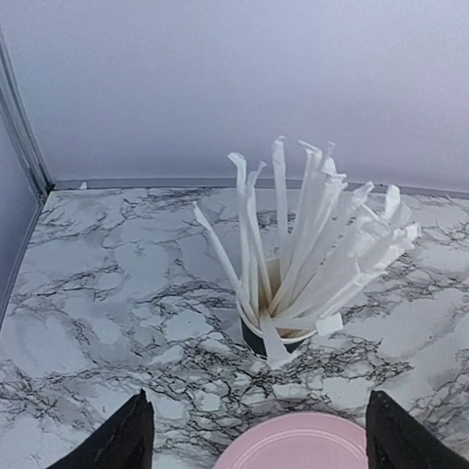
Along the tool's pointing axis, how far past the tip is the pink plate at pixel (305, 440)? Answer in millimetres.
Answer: 128 millimetres.
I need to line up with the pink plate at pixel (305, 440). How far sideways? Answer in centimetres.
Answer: 5.1 centimetres to the right.
